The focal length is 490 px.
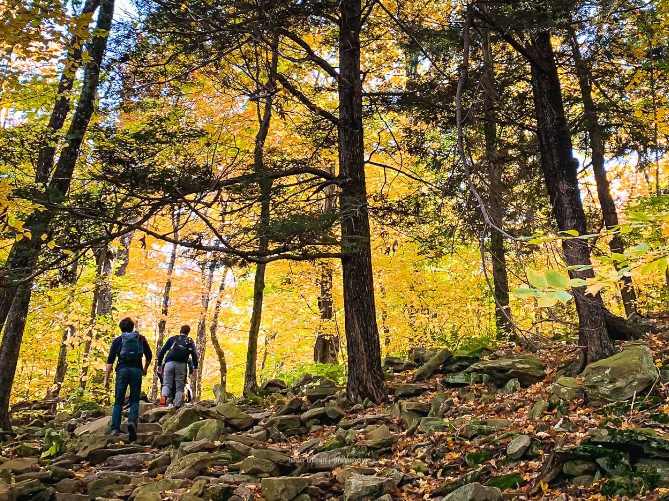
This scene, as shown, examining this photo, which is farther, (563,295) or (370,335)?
(370,335)

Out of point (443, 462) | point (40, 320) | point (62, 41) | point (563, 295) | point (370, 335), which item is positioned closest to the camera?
point (563, 295)

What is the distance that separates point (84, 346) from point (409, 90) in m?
11.6

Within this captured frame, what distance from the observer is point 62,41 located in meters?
4.19

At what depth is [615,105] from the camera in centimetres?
732

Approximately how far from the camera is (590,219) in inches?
381

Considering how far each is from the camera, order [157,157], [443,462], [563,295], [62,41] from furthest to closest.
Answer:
[157,157] → [443,462] → [62,41] → [563,295]

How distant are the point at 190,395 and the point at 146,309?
24.8 ft

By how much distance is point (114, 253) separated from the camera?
498 inches

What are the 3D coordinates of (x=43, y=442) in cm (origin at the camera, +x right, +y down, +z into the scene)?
(-441, 291, 745)

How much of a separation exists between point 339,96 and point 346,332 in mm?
3978

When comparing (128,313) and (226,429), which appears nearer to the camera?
(226,429)

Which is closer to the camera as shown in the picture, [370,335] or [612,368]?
[612,368]

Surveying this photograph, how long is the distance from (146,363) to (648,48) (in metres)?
7.88

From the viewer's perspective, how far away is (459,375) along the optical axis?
25.5ft

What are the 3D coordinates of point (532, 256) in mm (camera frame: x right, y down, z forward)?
(3294, 105, 8208)

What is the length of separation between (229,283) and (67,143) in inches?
359

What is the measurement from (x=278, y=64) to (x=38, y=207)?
9407mm

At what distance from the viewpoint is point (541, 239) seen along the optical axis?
5.94 feet

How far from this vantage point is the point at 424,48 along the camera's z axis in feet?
16.9

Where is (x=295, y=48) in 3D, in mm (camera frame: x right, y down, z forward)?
(-534, -2773, 6761)

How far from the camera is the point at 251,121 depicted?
11.8 m

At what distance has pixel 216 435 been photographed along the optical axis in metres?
7.15
